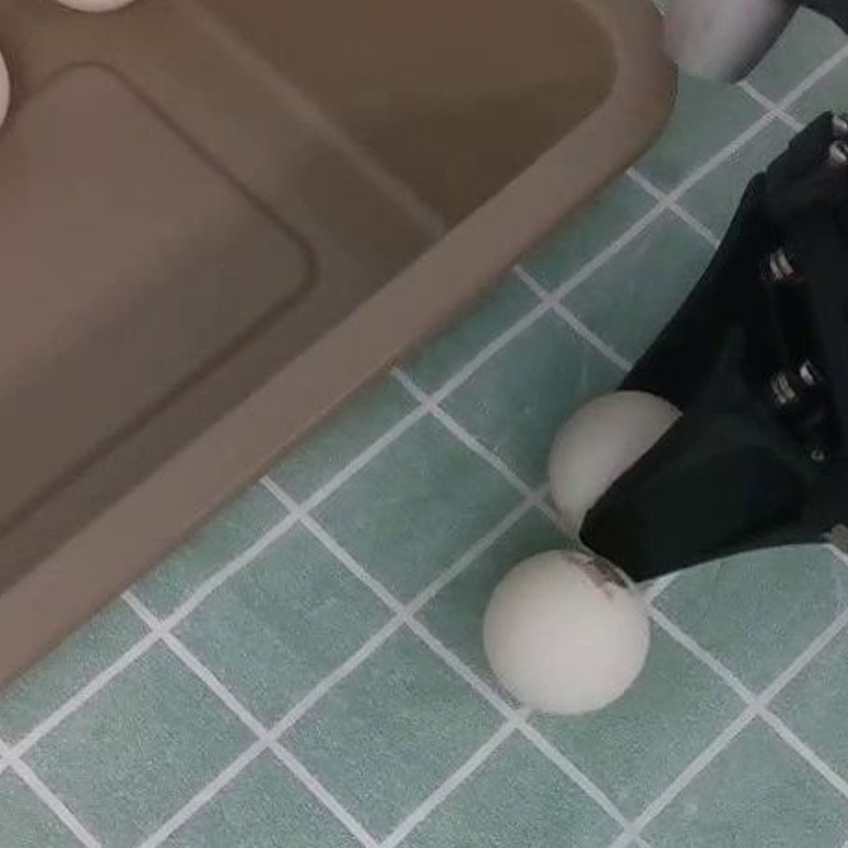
7 cm of clearance, enough for the ball at 569,610?
(1) No (2) Yes
2

Estimate the camera's range to the ball at 569,610.
(1) 73 cm (2) 38 cm (3) 273 cm (4) 141 cm
2

